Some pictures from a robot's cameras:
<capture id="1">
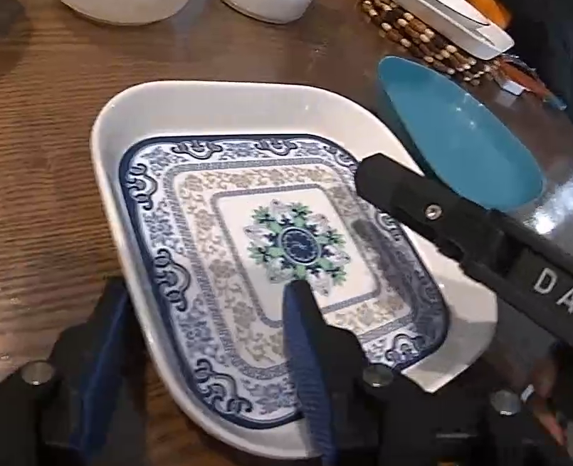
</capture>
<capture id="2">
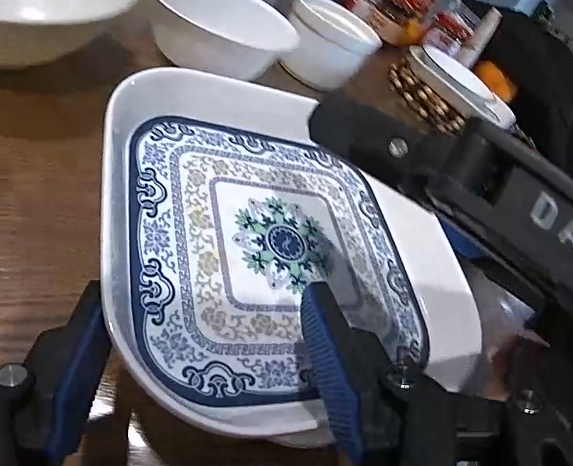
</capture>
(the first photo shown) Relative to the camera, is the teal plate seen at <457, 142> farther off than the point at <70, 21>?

Yes

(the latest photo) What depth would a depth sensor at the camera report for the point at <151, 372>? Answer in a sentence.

The point at <151, 372> appears at a camera distance of 11.0 cm.

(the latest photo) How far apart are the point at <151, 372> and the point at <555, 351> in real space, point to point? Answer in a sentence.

distance from the point at <151, 372> to the point at <555, 351> is roughly 11.7 cm

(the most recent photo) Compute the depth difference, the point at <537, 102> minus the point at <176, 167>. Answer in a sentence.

From the camera, the point at <537, 102> is more distant than the point at <176, 167> by 47.5 cm.

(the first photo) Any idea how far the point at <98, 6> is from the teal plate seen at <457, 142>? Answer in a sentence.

The distance from the point at <98, 6> to the teal plate seen at <457, 142> is 23.7 cm.

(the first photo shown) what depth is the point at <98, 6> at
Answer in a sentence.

From the lens, the point at <98, 6> is about 18.5 cm away.

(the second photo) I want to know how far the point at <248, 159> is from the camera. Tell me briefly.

The point at <248, 159> sits 18.1 cm from the camera.

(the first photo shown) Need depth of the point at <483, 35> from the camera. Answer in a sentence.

From where the picture was taken, the point at <483, 35> is about 39.7 cm away.

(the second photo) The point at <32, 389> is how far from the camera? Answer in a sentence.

Looking through the camera, the point at <32, 389> is about 7.0 cm away.

